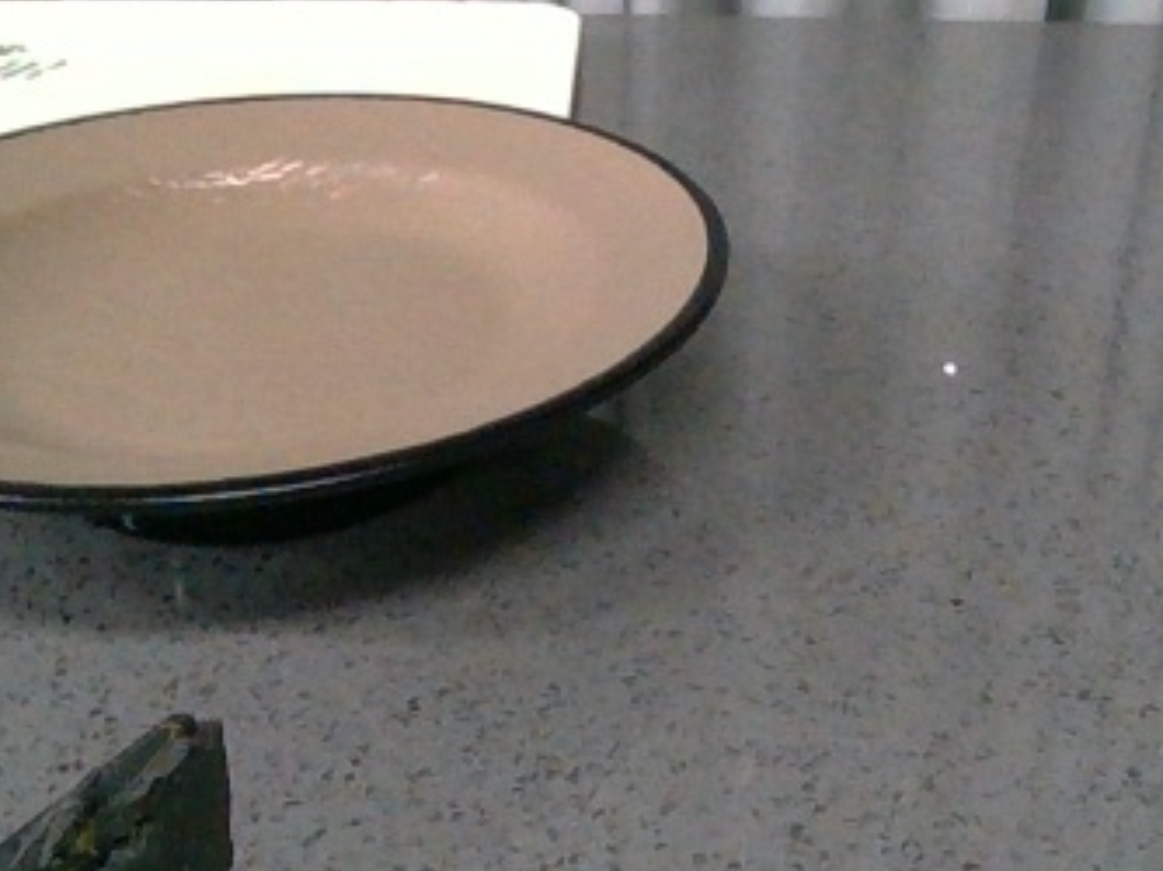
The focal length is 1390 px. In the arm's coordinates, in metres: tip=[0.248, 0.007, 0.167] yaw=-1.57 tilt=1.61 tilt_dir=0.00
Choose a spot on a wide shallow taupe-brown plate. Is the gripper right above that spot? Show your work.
Wide shallow taupe-brown plate: at (214, 276)
Spot straight below the gripper: below the picture
Error right in the picture ≈ -0.127 m
Error up in the picture ≈ 0.273 m
Picture right, in the arm's axes = (cos(yaw), sin(yaw)) = (cos(-1.57), sin(-1.57)) = (0.001, -1.000)
Picture up, in the arm's axes = (-sin(yaw), cos(yaw)) = (1.000, 0.001)
Move = error right × picture right + error up × picture up = -0.127 × (0.001, -1.000) + 0.273 × (1.000, 0.001) = (0.273, 0.127) m
New position = tip + move = (0.248, 0.007) + (0.273, 0.127) = (0.521, 0.134) m
Length of the move = √(0.273² + 0.127²) = 0.301 m
Lined up (within 0.02 m)? 0.301 ≥ 0.02, so no
